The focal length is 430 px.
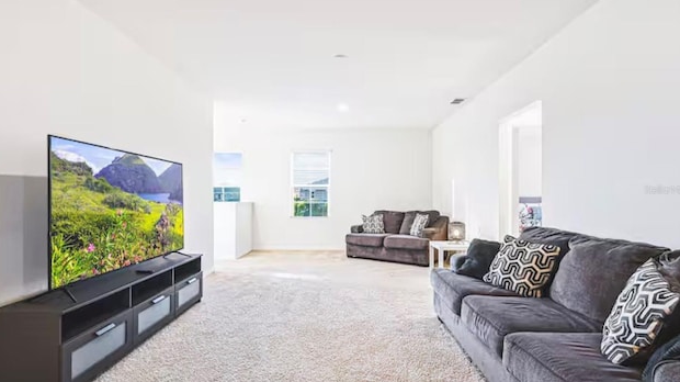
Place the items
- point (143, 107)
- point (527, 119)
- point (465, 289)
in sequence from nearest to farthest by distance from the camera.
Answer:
point (465, 289)
point (143, 107)
point (527, 119)

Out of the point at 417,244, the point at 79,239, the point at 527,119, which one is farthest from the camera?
the point at 417,244

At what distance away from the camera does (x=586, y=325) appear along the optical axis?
2.24 metres

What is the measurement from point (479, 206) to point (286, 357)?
3.65 metres

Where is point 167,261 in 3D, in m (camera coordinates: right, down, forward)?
(-1.56, 0.64, 3.91)

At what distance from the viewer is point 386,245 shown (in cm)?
728

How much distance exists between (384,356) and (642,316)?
5.47 ft

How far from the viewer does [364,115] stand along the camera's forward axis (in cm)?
730

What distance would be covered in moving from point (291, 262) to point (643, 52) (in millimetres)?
5619

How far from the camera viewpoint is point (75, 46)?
119 inches

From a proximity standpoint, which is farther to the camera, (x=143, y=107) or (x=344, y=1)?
(x=143, y=107)

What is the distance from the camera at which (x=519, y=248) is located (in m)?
3.10

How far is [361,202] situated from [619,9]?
6.47 metres

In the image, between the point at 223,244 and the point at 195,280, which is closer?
the point at 195,280

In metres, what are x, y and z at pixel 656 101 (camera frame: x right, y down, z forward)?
(1.78, -0.50, 2.44)

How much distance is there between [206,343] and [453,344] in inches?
72.5

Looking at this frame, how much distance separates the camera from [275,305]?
4.32 metres

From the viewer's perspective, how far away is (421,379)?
8.51 ft

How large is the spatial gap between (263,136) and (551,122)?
6.21 m

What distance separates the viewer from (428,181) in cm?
885

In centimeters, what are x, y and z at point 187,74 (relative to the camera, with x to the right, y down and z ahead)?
(-168, -128, 475)

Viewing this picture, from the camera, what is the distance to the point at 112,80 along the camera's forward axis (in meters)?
3.53
